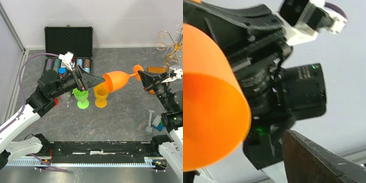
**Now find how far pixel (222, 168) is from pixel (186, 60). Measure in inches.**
30.7 in

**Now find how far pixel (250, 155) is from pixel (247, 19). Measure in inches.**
7.7 in

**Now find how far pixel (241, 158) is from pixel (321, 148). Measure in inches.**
30.6 in

